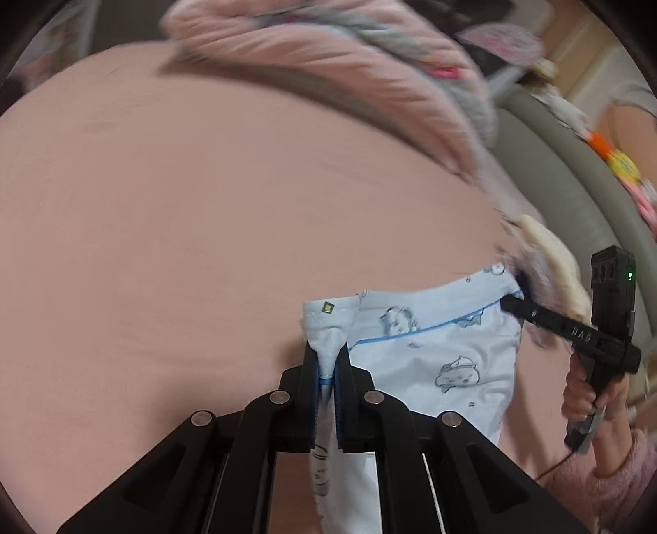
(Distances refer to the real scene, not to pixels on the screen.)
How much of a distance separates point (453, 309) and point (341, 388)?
0.169 meters

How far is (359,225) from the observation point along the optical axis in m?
0.273

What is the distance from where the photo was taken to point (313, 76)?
0.467 metres

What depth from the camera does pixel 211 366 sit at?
135 millimetres

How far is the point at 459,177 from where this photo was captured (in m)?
0.622

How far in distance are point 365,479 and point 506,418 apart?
21.9cm

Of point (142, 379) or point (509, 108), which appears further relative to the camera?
point (509, 108)

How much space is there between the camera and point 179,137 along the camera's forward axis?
0.238 m

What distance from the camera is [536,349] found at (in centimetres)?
31.1

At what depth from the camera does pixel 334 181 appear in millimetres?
304

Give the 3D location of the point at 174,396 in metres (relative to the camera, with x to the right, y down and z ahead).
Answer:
(-0.090, 0.074, 0.114)

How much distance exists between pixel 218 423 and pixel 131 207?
0.198 m

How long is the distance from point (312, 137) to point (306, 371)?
0.358 metres

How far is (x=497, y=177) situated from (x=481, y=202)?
0.393 metres

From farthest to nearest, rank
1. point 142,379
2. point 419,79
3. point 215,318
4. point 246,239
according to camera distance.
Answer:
point 419,79
point 246,239
point 215,318
point 142,379

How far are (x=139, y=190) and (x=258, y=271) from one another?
0.464 feet

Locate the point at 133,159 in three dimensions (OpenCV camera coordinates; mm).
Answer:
(-205, -117, 191)

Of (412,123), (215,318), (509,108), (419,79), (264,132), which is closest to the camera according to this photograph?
(215,318)

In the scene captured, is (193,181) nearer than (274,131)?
Yes

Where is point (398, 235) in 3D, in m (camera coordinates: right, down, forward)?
(0.084, -0.039, 0.296)

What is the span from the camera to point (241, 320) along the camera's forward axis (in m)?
0.161

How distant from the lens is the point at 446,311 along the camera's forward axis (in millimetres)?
208

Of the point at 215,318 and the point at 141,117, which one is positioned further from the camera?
the point at 141,117
